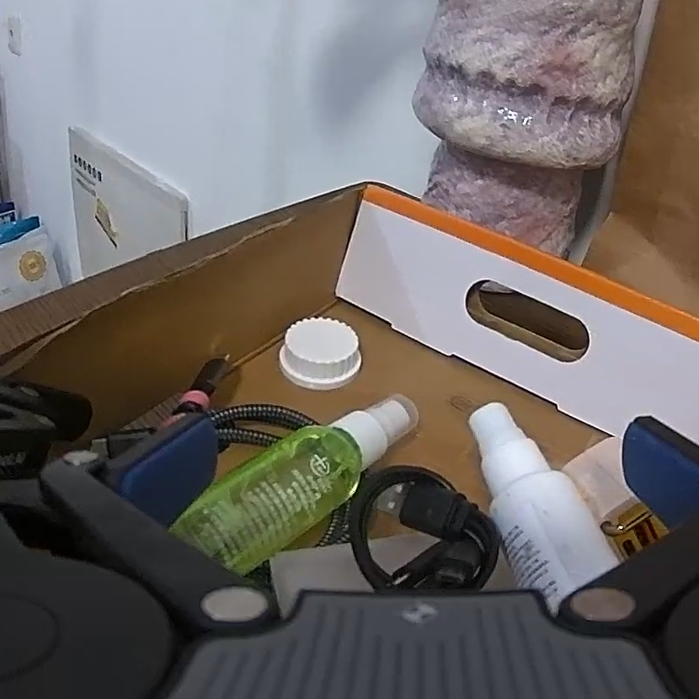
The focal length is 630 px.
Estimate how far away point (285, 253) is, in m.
0.301
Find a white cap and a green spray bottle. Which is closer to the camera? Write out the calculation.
White cap: pixel (319, 354), depth ~ 29.3 cm
Green spray bottle: pixel (273, 498), depth ~ 19.0 cm
Compare the depths: 19.0 < 29.3
Closer: green spray bottle
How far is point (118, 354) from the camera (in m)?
0.226
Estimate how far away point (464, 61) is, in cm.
33.1
